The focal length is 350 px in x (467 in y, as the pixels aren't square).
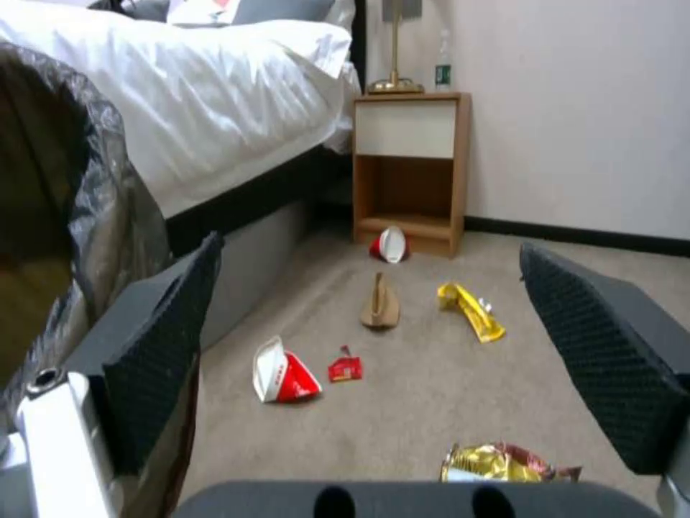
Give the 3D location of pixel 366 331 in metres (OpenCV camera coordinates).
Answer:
(0.050, 0.136, 0.862)

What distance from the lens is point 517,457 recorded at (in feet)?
1.607

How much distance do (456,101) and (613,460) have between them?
80.4 centimetres

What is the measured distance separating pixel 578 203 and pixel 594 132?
19.1 cm

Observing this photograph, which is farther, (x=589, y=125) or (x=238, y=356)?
(x=589, y=125)

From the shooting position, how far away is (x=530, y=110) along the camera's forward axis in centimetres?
124.9

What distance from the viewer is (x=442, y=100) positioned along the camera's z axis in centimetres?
108.5

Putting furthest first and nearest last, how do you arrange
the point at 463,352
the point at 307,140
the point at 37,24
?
the point at 307,140
the point at 463,352
the point at 37,24

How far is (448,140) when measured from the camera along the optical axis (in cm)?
110.9

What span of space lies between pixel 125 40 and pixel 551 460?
2.849 ft

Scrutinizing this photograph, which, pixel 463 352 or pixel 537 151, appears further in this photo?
pixel 537 151

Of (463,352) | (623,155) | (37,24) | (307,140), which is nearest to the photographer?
(37,24)

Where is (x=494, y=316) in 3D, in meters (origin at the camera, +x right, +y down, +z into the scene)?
(0.387, 0.114, 0.902)

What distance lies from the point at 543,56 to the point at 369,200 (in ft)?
2.341

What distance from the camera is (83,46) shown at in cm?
52.2

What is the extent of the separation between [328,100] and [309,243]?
0.457 meters

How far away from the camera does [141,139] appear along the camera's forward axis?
591 mm

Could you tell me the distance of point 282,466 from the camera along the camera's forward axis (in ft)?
1.803

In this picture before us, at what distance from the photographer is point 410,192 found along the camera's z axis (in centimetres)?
145.2

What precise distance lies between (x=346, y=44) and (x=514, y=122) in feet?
2.287

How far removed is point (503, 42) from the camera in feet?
4.041

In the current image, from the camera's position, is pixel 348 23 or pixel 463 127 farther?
pixel 348 23

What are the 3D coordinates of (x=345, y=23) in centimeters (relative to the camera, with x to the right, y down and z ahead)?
(-0.2, -66.3, 131.3)
